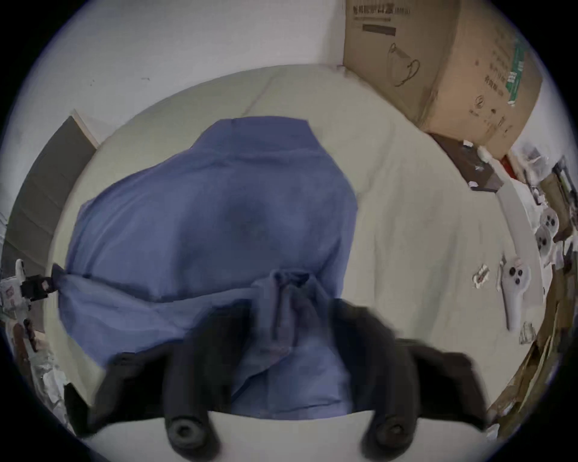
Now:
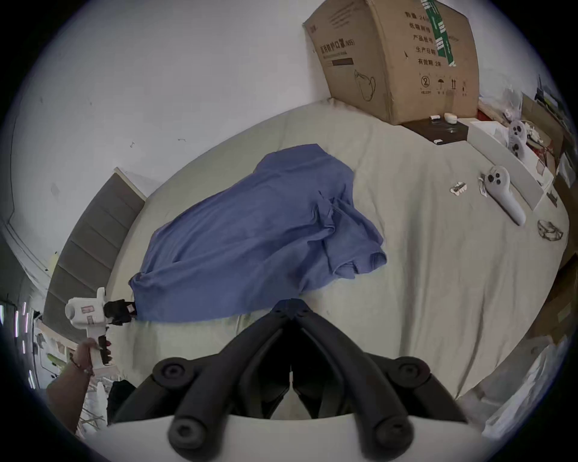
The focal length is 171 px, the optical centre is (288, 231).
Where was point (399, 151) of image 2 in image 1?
[430, 183]
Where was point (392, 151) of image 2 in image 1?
[421, 178]
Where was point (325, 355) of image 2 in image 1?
on the gripper
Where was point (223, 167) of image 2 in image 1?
[168, 124]
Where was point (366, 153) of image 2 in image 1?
[382, 166]
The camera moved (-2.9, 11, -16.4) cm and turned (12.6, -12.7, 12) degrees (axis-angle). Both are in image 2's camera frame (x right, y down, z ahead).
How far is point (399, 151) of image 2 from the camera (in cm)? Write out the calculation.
In image 1: (430, 183)
Lens distortion: too large to triangulate
Depth ~ 31.9 cm
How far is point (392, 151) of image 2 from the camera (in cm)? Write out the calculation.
In image 1: (421, 178)
Lens distortion: too large to triangulate
Depth ~ 32.7 cm
